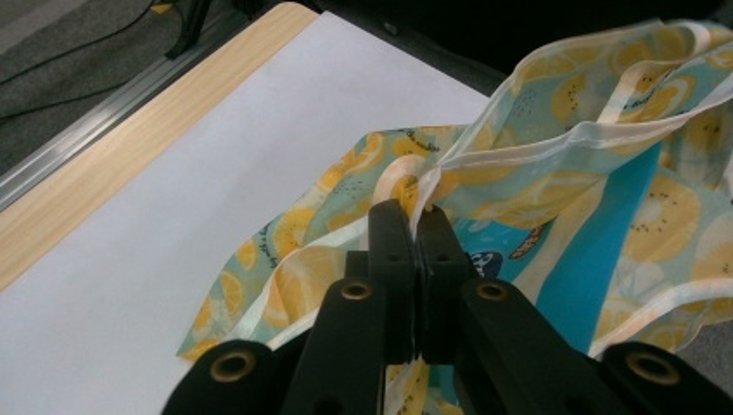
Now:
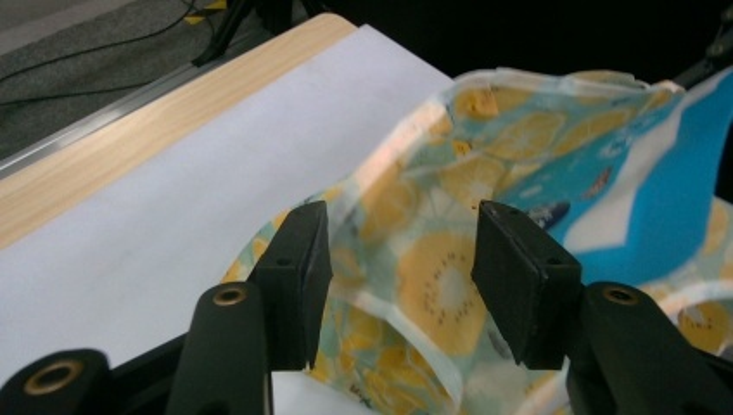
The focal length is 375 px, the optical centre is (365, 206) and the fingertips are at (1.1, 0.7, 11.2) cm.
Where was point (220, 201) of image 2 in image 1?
[192, 230]
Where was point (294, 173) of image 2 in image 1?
[263, 190]
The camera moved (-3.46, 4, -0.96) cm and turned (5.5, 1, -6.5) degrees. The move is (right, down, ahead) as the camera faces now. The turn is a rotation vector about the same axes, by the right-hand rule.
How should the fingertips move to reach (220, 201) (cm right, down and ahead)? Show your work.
Same point in image 1: (192, 230)
Lens distortion: small
Without the rotation = (192, 230) rotated by (-5.5, -1, 6.5) degrees = (179, 246)
Shift in y = 246 - 201 = 45 px
Pixels from centre = 246 - 206 = 40 px
Depth = (focal length * move down - pixels from centre * move ahead) / shift = (375 * 4 - 40 * (-0.96)) / 45 = (1500 - (-38.4)) / 45 = 1538.4 / 45 = 34.2 cm
Right of the camera = (x - centre x) * depth / focal length = (220 - 365) * 34.2 / 375 = -13.2 cm
Down from the camera = (y - centre y) * depth / focal length = (201 - 206) * 34.2 / 375 = -0.5 cm
From the fingertips = (right, down, depth) - fingertips = (-13.2, -0.5, 34.2) - (1.1, 0.7, 11.2) = (-14.3, -1.2, 23.0) cm
Would closing now pinch that exact spot? no
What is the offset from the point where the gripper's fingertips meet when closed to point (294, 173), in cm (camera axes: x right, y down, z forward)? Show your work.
Same point in image 1: (263, 190)
Lens distortion: small
Without the rotation = (263, 190) rotated by (-5.5, -1, 6.5) degrees = (256, 214)
Shift in y = 214 - 173 = 41 px
Pixels from centre = 214 - 206 = 8 px
Depth = (focal length * move down - pixels from centre * move ahead) / shift = (375 * 4 - 8 * (-0.96)) / 41 = (1500 - (-7.68)) / 41 = 1507.68 / 41 = 36.8 cm
Right of the camera = (x - centre x) * depth / focal length = (294 - 365) * 36.8 / 375 = -7.0 cm
Down from the camera = (y - centre y) * depth / focal length = (173 - 206) * 36.8 / 375 = -3.2 cm
From the fingertips = (right, down, depth) - fingertips = (-7.0, -3.2, 36.8) - (1.1, 0.7, 11.2) = (-8.1, -3.9, 25.6) cm
Would closing now pinch that exact spot? no
